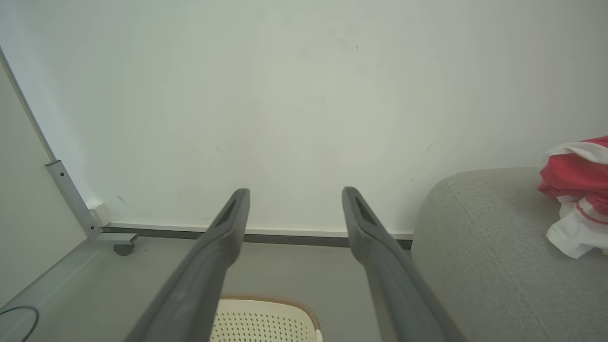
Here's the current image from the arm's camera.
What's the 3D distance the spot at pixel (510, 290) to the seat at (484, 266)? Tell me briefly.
Around 4.7 centimeters, point to point.

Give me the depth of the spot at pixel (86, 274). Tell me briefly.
75.7 centimeters.

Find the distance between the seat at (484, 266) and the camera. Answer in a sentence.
The seat at (484, 266) sits about 30.6 centimeters away.

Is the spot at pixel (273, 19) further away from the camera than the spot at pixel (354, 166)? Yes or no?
No.

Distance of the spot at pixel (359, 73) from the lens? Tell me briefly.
About 52.7 centimeters from the camera.

